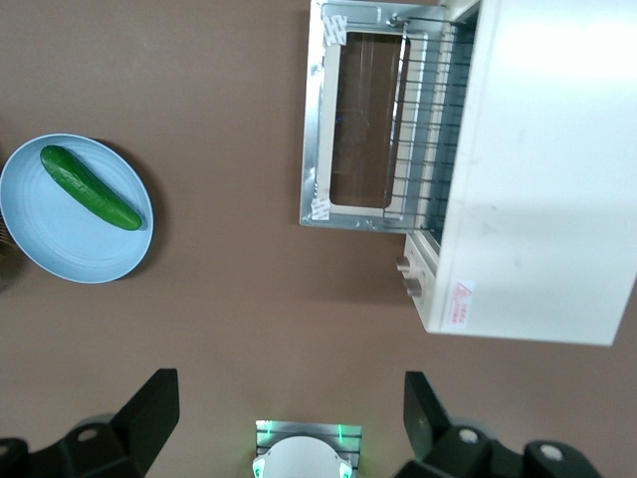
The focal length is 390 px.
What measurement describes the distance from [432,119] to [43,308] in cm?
68.6

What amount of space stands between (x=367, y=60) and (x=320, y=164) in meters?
0.155

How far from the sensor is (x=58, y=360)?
67.2 centimetres

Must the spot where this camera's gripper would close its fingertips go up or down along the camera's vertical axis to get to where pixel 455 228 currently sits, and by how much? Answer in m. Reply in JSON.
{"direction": "up", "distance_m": 0.064}

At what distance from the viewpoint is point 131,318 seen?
643 mm

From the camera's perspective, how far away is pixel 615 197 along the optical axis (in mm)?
357

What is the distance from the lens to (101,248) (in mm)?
599

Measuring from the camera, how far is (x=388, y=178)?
557mm

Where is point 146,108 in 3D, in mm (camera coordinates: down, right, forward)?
(-185, -249, 537)

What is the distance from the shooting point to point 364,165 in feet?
1.838

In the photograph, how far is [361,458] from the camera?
0.730 meters

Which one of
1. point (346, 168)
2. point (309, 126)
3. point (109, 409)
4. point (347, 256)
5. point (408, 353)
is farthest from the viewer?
point (109, 409)

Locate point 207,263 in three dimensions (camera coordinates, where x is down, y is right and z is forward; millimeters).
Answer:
(38, -184, 610)

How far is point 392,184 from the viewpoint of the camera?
55.9 centimetres

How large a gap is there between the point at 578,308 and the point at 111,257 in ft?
2.080

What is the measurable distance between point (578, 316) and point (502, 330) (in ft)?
0.261

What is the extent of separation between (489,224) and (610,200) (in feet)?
0.374

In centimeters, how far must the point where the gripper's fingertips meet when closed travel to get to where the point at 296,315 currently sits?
48.7

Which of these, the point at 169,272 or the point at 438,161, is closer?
the point at 438,161

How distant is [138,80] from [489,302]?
52.9 cm

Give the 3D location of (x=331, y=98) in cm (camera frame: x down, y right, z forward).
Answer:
(-18.4, 1.1, 49.8)

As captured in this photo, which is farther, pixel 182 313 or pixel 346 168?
pixel 182 313

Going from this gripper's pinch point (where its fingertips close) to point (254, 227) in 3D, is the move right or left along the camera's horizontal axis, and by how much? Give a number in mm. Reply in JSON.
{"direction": "left", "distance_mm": 96}

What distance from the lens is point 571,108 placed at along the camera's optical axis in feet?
1.091

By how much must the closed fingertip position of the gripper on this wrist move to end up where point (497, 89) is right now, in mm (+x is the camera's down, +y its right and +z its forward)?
(-184, 161, 175)

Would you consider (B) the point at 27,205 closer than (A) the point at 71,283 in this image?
Yes

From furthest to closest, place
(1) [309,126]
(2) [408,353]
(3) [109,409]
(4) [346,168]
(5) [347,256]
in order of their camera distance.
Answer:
(3) [109,409], (2) [408,353], (5) [347,256], (4) [346,168], (1) [309,126]
